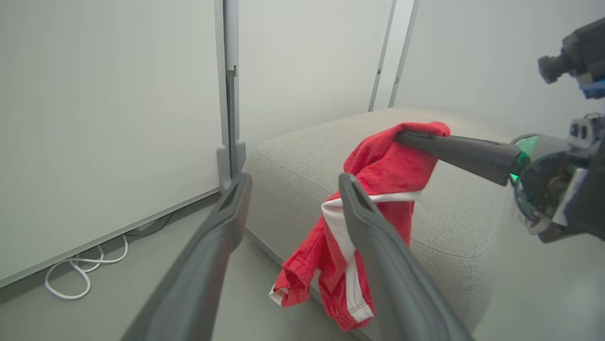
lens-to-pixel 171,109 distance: 24.8 in
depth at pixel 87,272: 23.1 in
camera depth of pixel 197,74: 25.6 in
